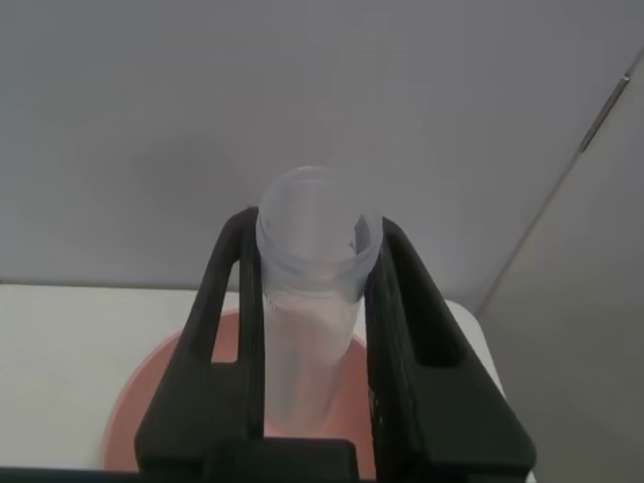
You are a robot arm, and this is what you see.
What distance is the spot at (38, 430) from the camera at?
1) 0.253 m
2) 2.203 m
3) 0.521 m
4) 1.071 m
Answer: 1)
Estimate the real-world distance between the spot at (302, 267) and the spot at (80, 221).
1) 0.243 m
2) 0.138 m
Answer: 1)
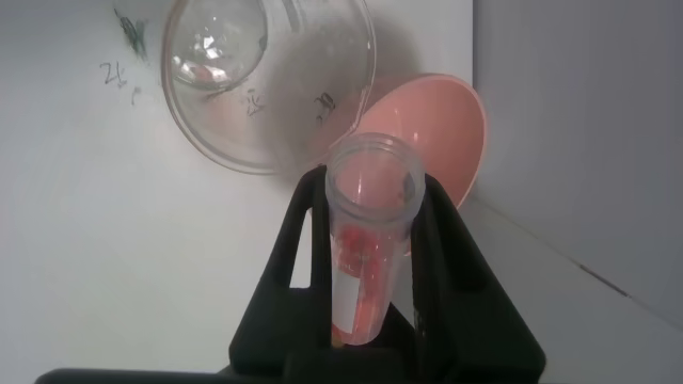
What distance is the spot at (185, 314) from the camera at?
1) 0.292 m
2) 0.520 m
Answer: 1)
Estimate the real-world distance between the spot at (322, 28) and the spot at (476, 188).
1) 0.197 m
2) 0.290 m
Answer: 2)
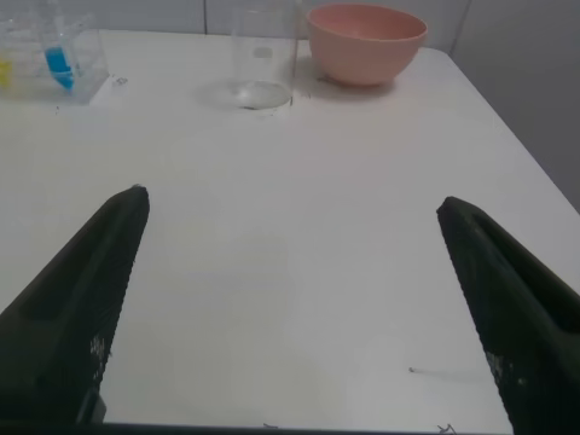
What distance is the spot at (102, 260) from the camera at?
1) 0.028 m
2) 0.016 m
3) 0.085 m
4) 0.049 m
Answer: 3)
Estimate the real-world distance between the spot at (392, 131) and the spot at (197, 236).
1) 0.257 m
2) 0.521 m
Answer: 1)
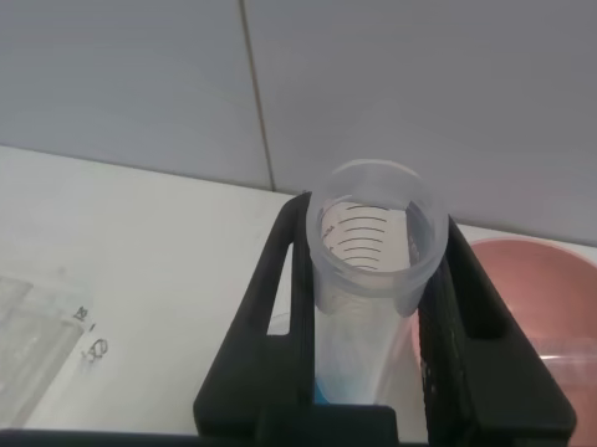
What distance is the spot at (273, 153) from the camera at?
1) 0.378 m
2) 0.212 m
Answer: 1)
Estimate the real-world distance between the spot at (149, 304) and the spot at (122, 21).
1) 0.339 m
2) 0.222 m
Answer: 2)
